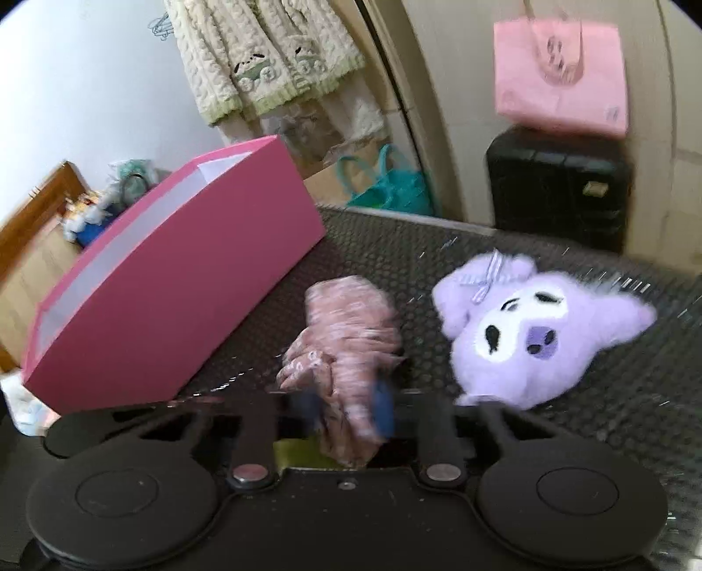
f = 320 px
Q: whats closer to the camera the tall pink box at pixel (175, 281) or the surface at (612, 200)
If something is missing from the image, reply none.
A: tall pink box at pixel (175, 281)
